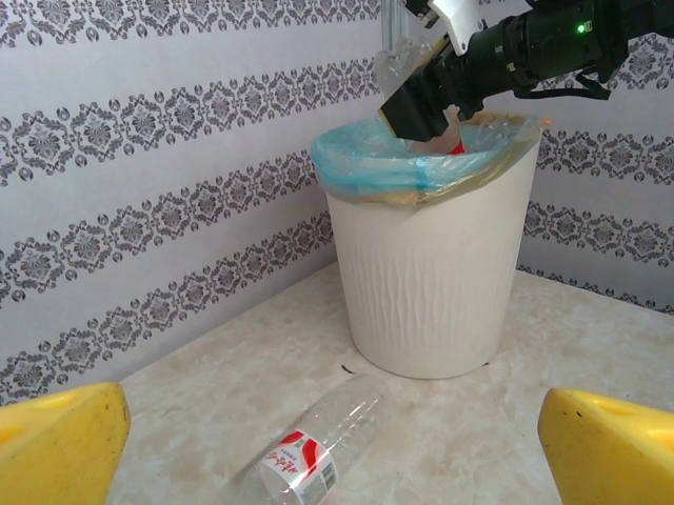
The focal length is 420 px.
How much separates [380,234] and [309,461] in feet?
0.778

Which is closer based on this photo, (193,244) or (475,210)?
(475,210)

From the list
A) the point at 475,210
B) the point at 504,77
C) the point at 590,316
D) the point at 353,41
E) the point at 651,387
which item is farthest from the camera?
the point at 353,41

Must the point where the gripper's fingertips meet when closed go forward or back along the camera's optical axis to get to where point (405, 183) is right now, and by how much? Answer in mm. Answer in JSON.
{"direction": "forward", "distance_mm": 305}

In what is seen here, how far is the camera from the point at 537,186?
2.440 ft

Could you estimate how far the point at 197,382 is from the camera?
0.581m

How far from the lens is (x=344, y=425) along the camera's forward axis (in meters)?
0.483

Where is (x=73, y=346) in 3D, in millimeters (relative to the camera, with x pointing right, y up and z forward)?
(-346, -122, 553)

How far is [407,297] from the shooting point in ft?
1.576

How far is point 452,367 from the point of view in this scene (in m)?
0.531

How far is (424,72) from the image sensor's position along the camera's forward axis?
1.205ft

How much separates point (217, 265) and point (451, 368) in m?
0.395

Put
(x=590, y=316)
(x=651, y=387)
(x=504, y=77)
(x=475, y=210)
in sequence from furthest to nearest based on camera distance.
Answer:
(x=590, y=316) → (x=651, y=387) → (x=475, y=210) → (x=504, y=77)

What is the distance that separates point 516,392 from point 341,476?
23.9 cm

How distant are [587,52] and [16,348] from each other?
0.669m

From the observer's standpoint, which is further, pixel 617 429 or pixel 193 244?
pixel 193 244

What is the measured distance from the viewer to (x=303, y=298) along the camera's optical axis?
2.453 ft

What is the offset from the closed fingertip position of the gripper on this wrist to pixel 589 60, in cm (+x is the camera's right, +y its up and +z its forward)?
(19.7, 18.3, 21.8)

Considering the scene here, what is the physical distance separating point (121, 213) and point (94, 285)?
0.104 meters

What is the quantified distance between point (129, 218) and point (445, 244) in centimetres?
41.9

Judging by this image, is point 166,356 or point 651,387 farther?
point 166,356

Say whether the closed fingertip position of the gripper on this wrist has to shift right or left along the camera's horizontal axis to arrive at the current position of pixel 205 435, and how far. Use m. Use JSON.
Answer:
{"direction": "left", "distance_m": 0.151}

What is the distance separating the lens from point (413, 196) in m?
0.403

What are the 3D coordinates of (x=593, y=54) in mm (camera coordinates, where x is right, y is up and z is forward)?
(197, 151, 306)

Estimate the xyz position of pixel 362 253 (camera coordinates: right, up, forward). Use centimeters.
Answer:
(3.8, 0.3, 48.4)

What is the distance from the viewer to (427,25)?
36.5 cm

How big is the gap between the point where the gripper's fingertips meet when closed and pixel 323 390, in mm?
473
